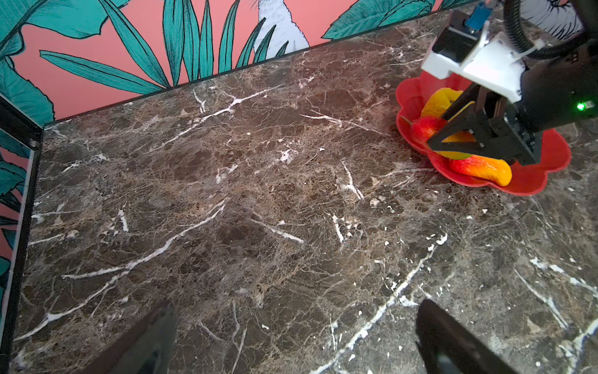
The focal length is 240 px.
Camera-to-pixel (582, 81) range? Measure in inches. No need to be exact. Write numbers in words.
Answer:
eight inches
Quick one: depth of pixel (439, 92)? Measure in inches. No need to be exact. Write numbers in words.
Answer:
fourteen inches
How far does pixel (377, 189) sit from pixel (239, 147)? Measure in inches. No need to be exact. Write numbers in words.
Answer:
ten inches
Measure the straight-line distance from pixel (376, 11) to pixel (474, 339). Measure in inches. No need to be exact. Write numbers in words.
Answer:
twenty-seven inches
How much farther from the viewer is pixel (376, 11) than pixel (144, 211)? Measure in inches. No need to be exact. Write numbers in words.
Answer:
eight inches
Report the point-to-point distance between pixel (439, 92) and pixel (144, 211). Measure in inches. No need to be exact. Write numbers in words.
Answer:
nineteen inches
